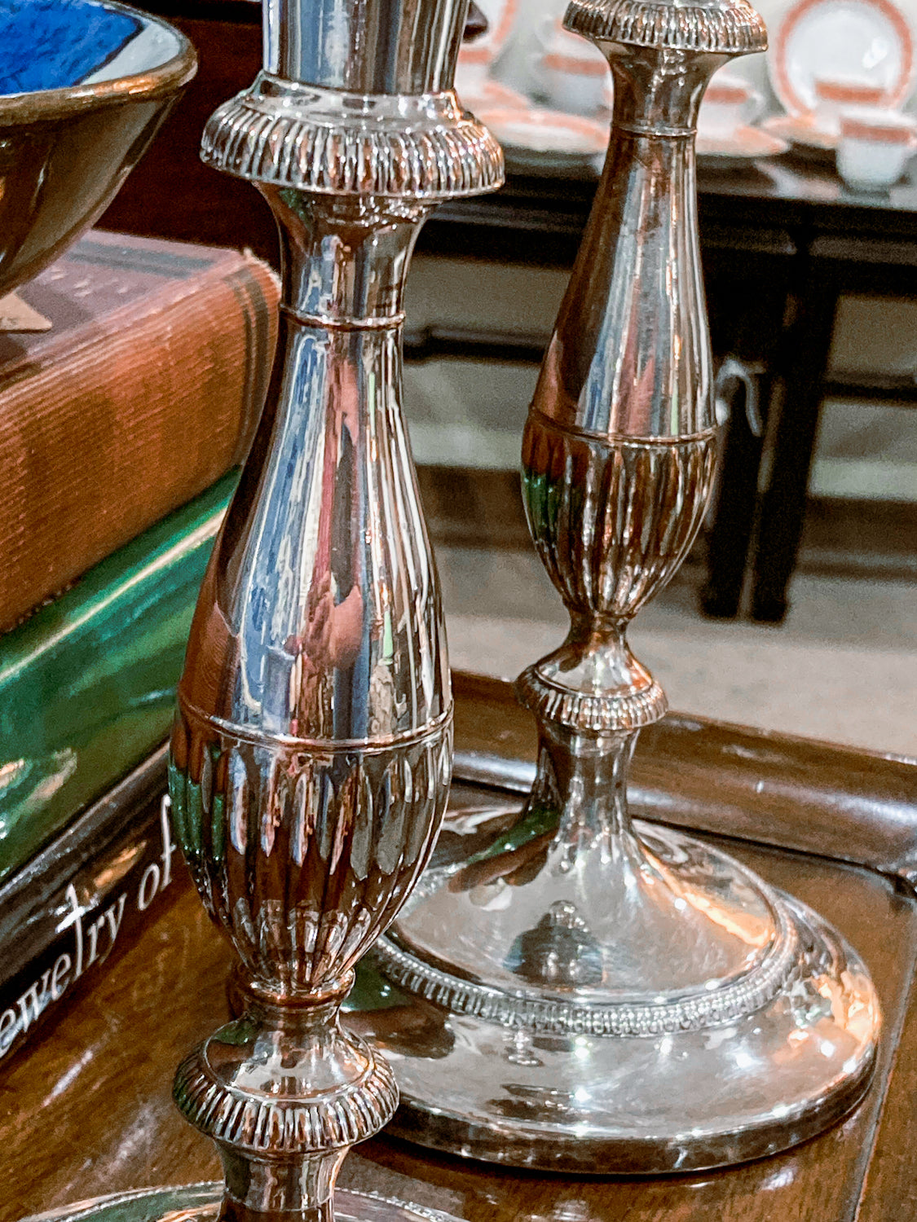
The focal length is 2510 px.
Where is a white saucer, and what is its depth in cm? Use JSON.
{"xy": [547, 131], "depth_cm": 230.9}
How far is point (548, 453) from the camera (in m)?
0.958
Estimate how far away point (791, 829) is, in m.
1.081
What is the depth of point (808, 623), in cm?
230.3
